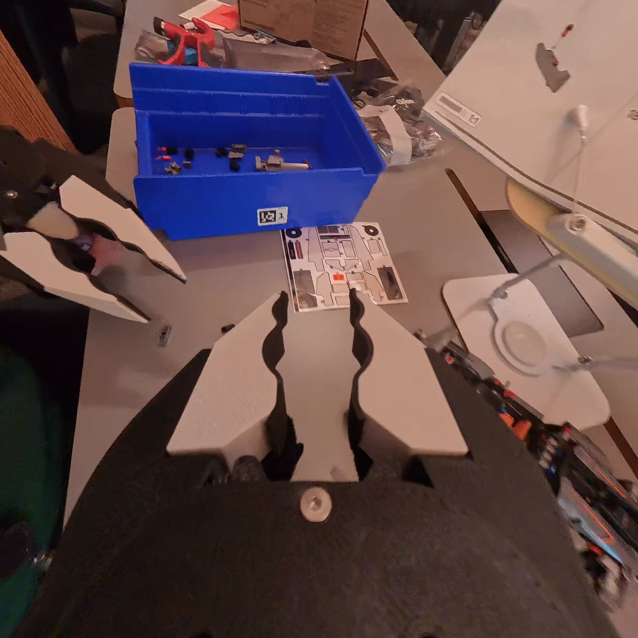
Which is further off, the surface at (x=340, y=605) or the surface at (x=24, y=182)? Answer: the surface at (x=24, y=182)
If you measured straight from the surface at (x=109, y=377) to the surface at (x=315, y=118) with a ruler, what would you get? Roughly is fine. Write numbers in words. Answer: forty-eight centimetres
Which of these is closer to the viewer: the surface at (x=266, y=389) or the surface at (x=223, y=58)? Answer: the surface at (x=266, y=389)
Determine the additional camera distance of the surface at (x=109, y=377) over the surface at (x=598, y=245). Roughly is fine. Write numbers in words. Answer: six centimetres
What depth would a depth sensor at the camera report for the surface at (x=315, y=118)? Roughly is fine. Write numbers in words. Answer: forty-five centimetres
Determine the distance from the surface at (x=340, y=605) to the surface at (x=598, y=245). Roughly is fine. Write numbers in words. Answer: twenty-nine centimetres
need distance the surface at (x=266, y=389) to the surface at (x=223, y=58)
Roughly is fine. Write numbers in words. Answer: seventy-four centimetres
